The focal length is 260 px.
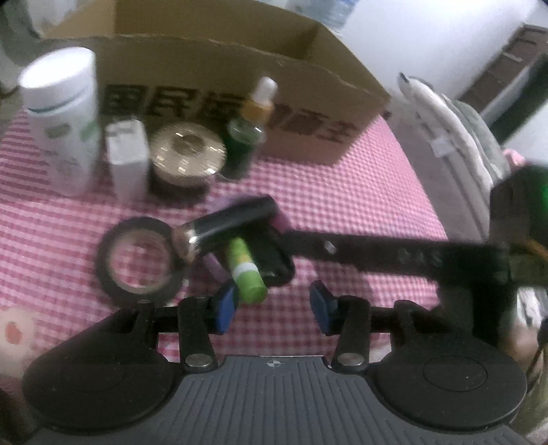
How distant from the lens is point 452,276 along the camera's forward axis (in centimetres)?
9.3

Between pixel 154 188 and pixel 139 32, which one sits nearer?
pixel 154 188

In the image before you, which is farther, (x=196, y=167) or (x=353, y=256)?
(x=196, y=167)

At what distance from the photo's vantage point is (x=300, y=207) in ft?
0.79

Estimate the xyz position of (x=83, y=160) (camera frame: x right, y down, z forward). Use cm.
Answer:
(-13.2, -4.5, 13.7)

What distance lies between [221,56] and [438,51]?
100.21 inches

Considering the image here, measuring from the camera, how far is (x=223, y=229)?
0.15 meters

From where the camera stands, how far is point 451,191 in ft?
1.77

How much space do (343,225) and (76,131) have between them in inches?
9.50

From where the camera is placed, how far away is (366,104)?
0.674 feet

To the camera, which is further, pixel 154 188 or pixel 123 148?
pixel 154 188

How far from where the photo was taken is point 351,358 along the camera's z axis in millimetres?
62

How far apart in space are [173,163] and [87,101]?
75 millimetres

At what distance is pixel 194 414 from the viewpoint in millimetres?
42

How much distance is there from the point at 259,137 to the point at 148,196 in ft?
0.33

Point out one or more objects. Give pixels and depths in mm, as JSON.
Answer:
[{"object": "table", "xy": [360, 205], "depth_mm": 277}]

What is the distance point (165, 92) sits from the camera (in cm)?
15.9

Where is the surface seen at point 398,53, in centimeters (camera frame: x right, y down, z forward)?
(104.0, -145.3, 161.9)
